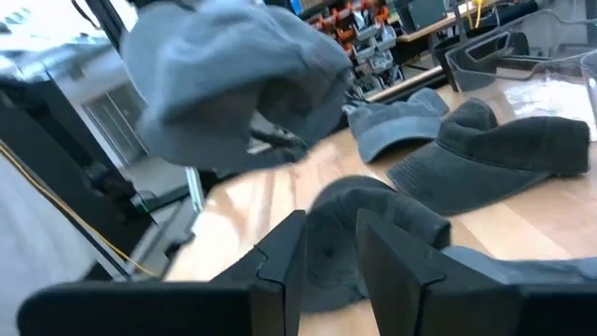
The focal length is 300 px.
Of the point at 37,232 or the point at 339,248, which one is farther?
the point at 37,232

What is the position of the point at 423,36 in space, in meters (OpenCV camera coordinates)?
(0.944, -1.022, 2.279)

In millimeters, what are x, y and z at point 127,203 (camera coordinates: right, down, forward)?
(-471, 89, 816)

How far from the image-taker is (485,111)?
406 mm

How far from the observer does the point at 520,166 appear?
0.320 m

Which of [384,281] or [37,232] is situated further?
[37,232]

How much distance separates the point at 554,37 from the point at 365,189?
46.7 centimetres

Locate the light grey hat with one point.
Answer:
(233, 84)

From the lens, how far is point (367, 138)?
533mm

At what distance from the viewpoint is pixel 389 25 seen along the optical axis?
2255mm

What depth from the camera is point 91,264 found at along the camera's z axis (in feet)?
7.545

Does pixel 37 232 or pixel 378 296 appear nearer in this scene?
pixel 378 296

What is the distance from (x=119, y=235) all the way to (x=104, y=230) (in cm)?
16.1

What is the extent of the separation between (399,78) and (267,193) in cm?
212.7

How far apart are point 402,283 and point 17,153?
110.80 inches

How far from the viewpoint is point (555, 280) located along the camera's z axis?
21.7 centimetres

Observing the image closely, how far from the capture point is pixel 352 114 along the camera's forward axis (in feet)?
2.028

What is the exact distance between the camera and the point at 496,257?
0.854ft
